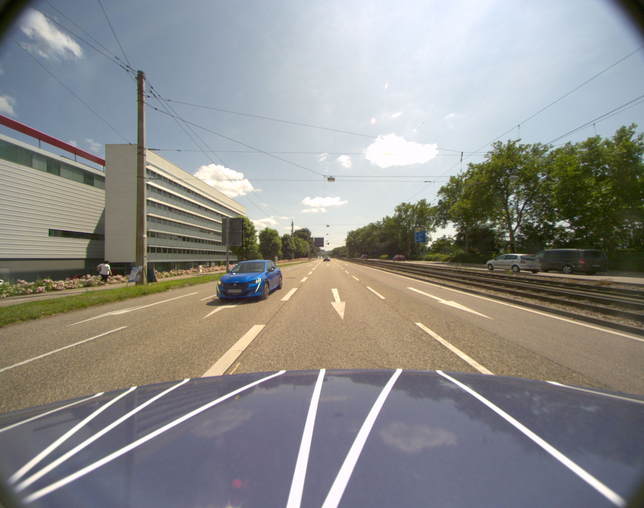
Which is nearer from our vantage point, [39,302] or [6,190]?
[39,302]

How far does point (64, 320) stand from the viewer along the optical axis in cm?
672

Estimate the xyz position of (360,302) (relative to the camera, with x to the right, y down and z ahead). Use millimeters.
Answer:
(1303, 1632, 7984)

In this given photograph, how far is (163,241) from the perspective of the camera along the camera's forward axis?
2093 inches

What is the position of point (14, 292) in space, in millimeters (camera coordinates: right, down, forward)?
(-13541, 1568, 9925)

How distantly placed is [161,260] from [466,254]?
2530 inches

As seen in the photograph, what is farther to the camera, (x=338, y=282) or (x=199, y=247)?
(x=199, y=247)

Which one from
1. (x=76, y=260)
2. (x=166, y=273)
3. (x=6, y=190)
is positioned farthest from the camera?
(x=76, y=260)

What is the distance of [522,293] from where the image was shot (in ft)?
31.8

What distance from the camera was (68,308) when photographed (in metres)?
7.55

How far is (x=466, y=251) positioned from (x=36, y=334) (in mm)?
51782

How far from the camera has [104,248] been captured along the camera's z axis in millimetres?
56400

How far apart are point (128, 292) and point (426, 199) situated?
69.6m

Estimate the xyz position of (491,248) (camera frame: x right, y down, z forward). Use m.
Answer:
(27.31, -1.34, 36.72)

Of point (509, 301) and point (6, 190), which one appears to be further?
point (6, 190)

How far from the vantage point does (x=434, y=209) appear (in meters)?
42.3

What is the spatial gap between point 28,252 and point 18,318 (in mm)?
58694

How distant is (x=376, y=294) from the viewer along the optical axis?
373 inches

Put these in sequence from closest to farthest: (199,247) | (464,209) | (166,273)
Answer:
1. (166,273)
2. (464,209)
3. (199,247)

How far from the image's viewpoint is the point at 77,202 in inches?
1979

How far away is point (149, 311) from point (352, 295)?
23.8 ft

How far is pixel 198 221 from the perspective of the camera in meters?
67.3

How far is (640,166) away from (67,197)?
8551 centimetres
